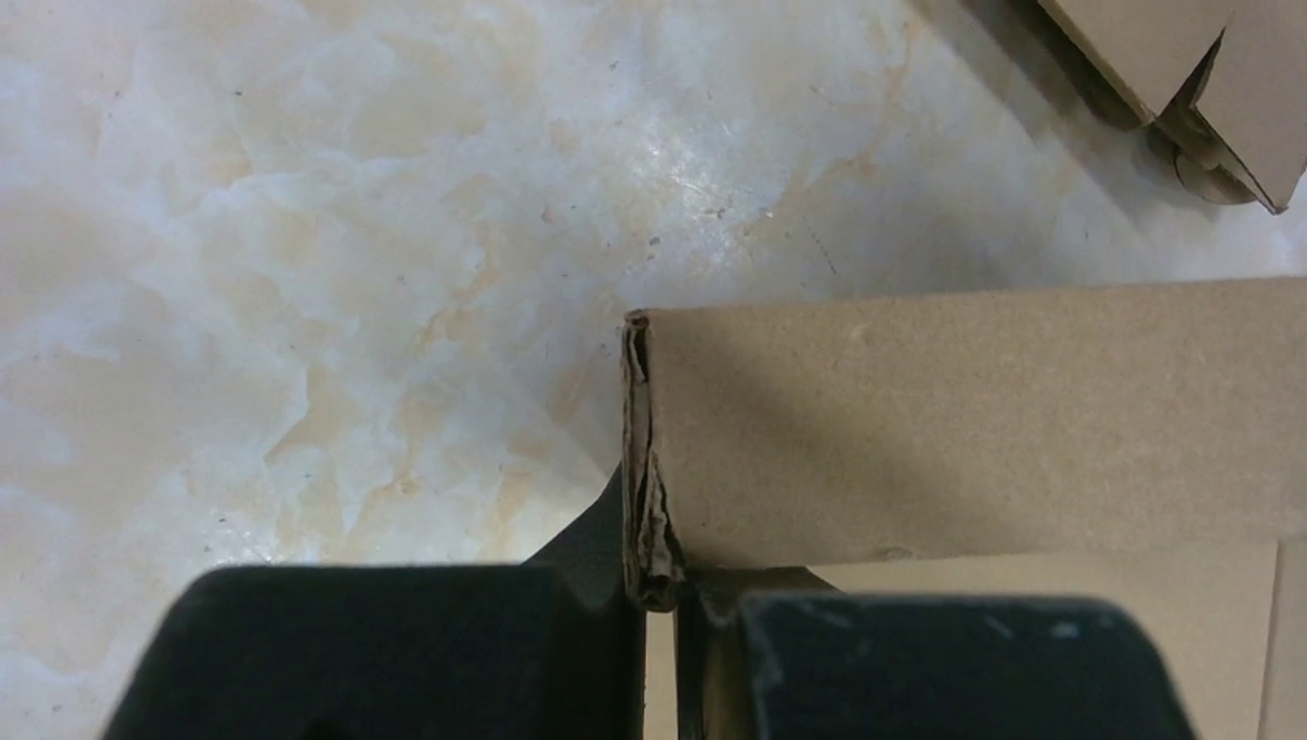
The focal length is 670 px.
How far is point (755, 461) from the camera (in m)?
0.08
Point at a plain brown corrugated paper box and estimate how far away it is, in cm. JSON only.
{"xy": [1055, 420], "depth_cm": 7.4}
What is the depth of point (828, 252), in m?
0.21
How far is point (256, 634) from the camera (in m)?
0.03
